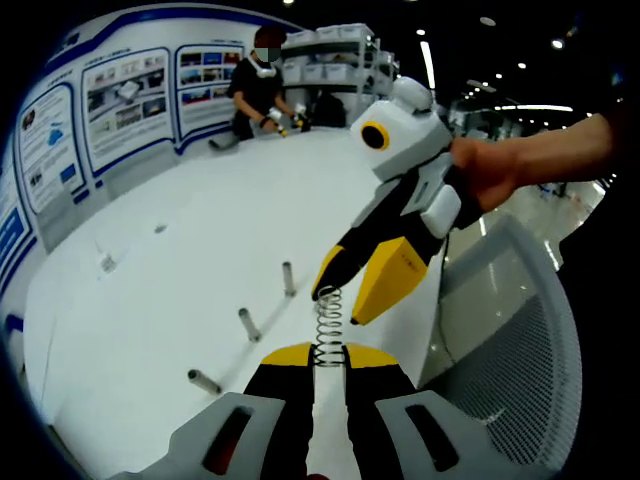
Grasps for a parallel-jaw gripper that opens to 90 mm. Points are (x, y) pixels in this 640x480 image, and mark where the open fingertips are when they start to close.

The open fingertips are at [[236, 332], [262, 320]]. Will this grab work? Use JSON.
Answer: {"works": true}

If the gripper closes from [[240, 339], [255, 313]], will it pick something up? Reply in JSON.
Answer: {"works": true}

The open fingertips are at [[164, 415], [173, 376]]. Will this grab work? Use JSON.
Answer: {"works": false, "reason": "misses"}

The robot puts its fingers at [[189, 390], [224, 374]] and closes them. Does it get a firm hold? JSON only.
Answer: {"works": true}

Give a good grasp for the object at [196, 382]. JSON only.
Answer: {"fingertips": [[198, 397], [213, 370]]}

